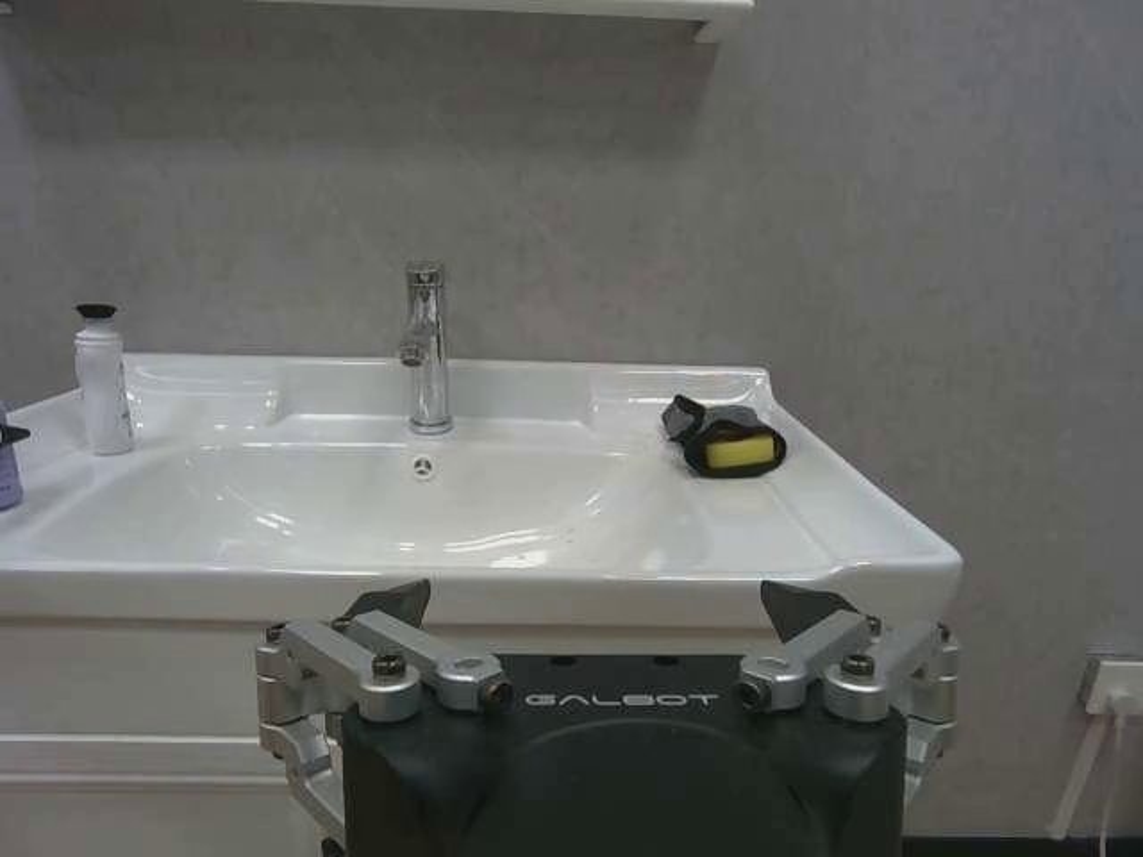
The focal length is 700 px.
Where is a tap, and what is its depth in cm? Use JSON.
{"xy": [411, 352], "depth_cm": 67.2}
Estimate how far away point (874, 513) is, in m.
0.53
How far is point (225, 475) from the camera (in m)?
0.73
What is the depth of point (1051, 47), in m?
0.77
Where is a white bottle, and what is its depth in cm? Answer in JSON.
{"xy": [97, 343], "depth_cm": 66.2}
